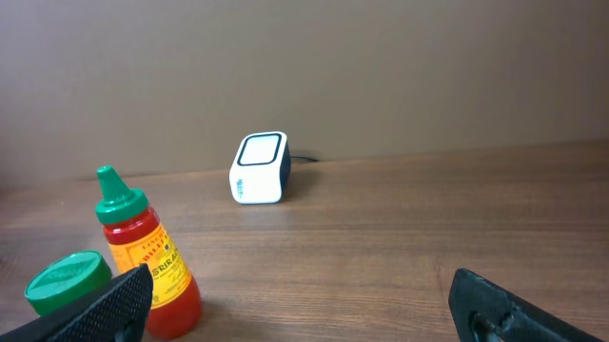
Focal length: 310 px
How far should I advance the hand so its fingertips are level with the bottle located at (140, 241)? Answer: Roughly 14.1 cm ahead of the tips.
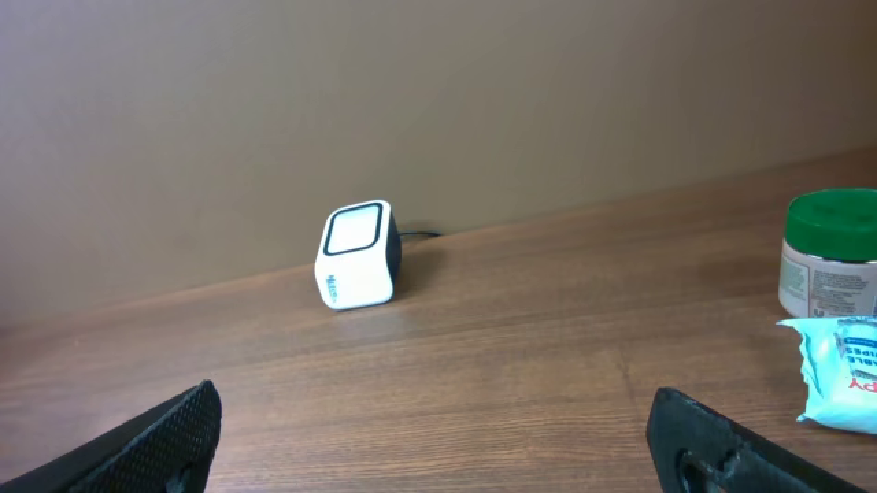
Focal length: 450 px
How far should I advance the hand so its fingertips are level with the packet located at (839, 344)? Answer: Roughly 14.3 cm ahead of the tips.
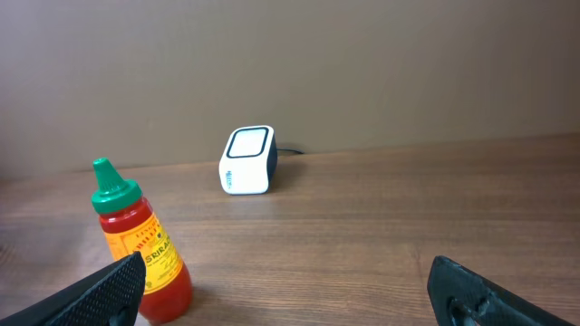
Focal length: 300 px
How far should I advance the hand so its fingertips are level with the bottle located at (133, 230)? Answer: Roughly 14.1 cm ahead of the tips.
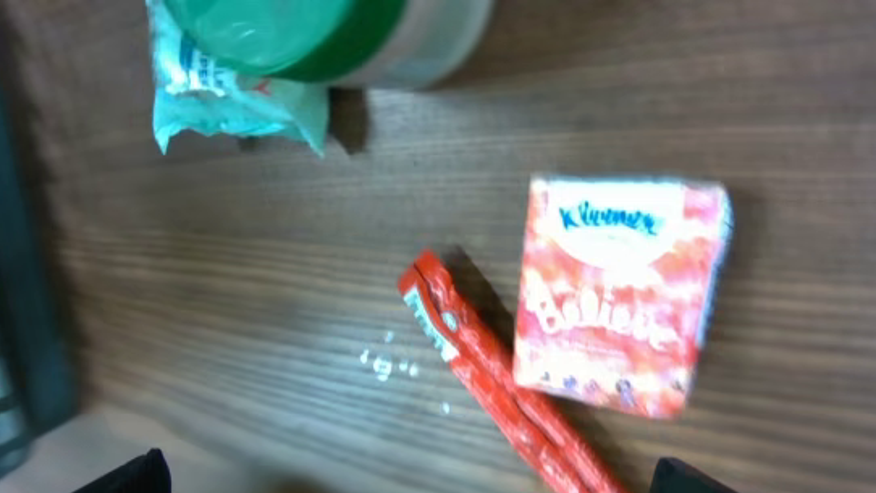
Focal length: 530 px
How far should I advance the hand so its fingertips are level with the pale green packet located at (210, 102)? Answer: Roughly 12.9 cm ahead of the tips.
